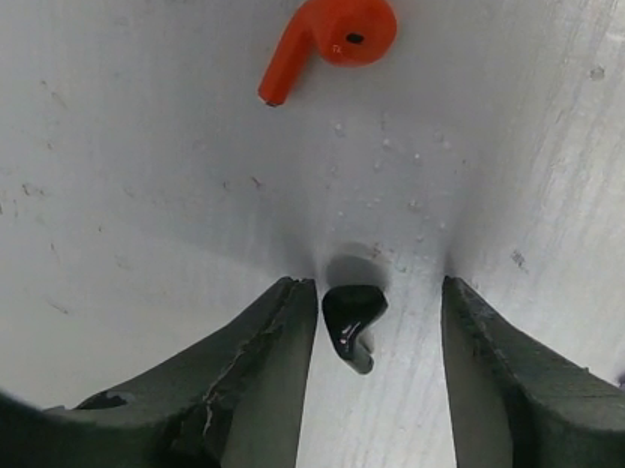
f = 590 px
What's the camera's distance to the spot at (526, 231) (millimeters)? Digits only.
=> 133
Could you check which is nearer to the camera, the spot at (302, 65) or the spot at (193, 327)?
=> spot at (302, 65)
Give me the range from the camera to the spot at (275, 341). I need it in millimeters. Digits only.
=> 102
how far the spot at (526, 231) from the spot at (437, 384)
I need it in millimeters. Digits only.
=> 58
